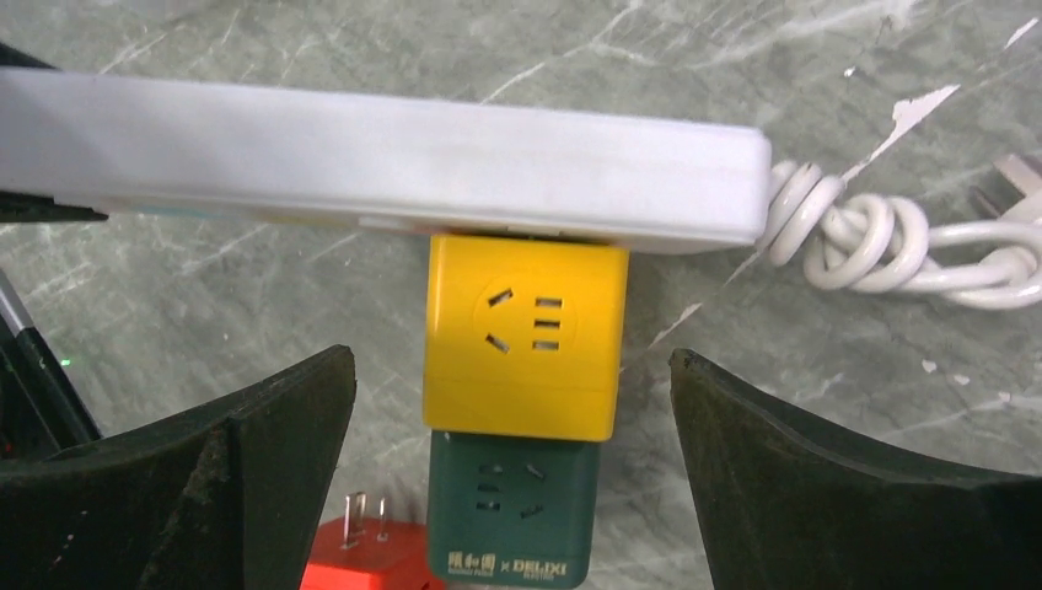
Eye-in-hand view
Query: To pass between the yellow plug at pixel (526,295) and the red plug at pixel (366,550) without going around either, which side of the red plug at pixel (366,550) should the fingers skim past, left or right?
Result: Right.
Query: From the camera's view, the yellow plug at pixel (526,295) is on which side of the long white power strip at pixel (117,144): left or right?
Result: Right.
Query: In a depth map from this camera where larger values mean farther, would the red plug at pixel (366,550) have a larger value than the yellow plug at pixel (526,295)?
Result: Yes.
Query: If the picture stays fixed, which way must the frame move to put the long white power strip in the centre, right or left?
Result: Left.
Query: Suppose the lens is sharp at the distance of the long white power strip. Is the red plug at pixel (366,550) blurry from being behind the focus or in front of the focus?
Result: Behind the focus.
